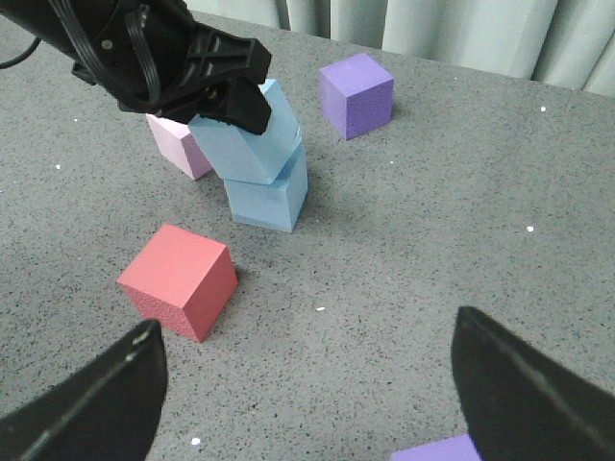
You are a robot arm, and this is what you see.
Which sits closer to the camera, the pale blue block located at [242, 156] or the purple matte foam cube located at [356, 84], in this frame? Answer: the pale blue block
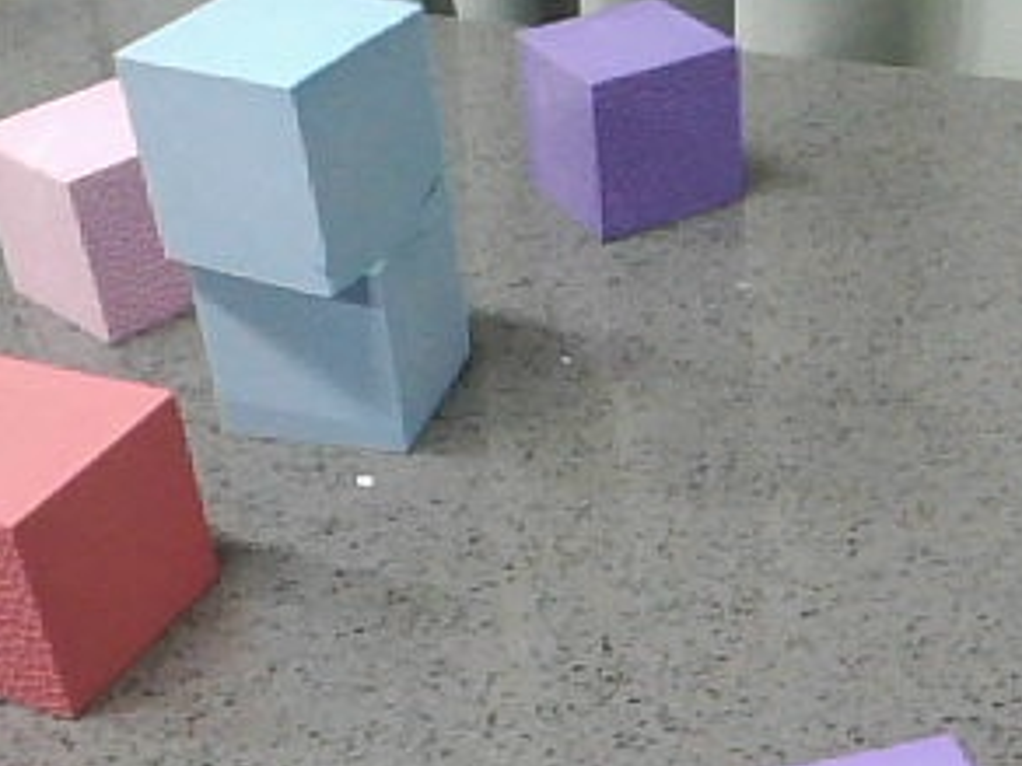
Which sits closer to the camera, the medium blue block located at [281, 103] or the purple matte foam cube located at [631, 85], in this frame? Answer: the medium blue block
